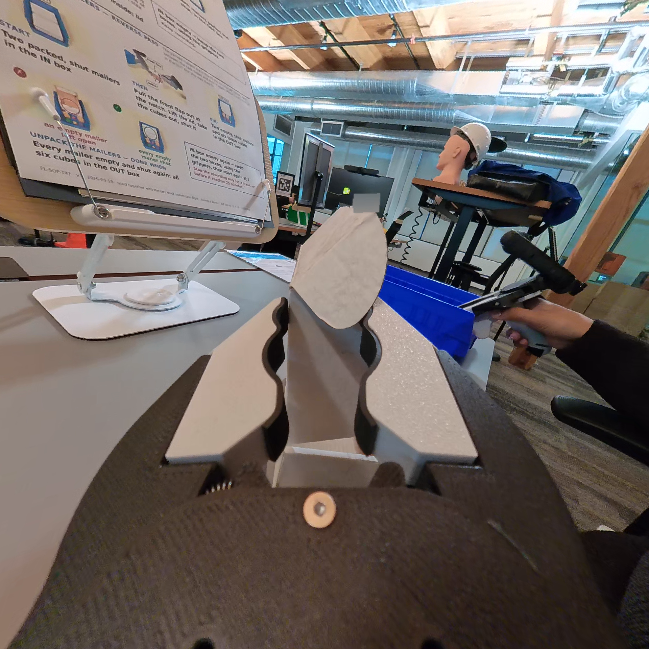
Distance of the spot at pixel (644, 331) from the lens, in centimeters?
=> Approximately 360.5cm.
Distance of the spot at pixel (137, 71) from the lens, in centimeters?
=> Approximately 27.9cm.
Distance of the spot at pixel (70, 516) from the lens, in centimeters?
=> Approximately 15.5cm.
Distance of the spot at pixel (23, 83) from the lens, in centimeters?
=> Approximately 21.1cm.
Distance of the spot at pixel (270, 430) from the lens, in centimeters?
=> Approximately 7.0cm.
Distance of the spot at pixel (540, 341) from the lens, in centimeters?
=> Approximately 42.3cm.
